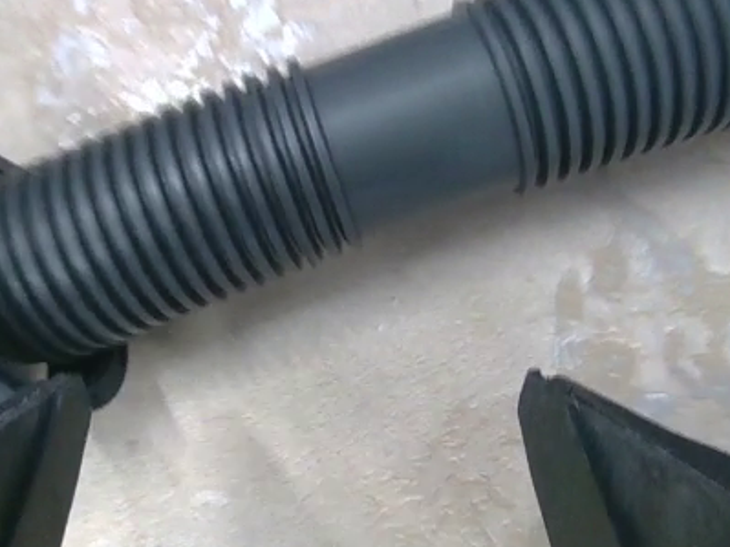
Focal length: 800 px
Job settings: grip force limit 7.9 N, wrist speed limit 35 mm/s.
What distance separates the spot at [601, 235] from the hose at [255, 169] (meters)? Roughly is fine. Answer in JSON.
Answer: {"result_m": 0.09}
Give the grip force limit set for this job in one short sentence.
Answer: The grip force limit is 7.9 N.
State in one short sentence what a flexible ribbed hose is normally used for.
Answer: It is normally used to carry air, water or dust from one place to another.
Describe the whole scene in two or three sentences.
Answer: A dark grey ribbed hose with a smooth section in its length runs diagonally across the upper part of the view, over a mottled beige surface. Two dark gripper fingers reach in from the lower left and lower right corners. Shiny patches of light show on parts of the surface.
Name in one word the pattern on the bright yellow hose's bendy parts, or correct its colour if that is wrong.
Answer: Grey
